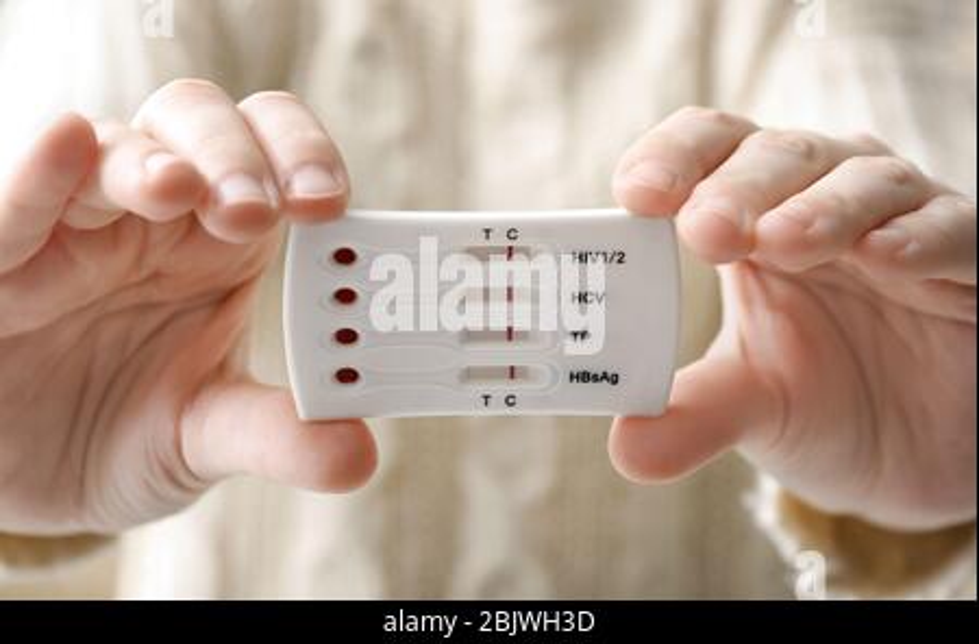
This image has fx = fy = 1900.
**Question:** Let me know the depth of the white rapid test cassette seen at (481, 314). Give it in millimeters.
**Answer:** 374 millimeters or so.

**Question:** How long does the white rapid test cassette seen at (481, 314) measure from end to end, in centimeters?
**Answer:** Looks like 7.7 centimeters.

